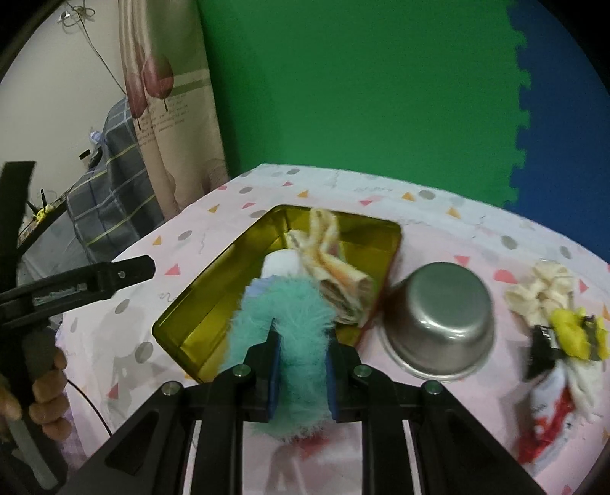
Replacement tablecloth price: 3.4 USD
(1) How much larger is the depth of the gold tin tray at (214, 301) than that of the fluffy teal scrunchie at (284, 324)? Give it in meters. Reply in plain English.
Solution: The gold tin tray at (214, 301) sits deeper in the scene than the fluffy teal scrunchie at (284, 324), by 0.148m.
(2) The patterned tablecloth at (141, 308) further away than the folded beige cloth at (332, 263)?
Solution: yep
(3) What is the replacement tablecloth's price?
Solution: The replacement tablecloth costs 3.4 USD.
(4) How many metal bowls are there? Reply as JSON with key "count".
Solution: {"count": 1}
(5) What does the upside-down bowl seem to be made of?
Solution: Shiny metal, likely steel
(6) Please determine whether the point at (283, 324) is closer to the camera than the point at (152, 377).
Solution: yep
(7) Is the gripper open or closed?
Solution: Partly open
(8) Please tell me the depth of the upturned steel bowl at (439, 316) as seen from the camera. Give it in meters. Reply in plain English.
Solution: The camera is separated from the upturned steel bowl at (439, 316) by 0.162m.
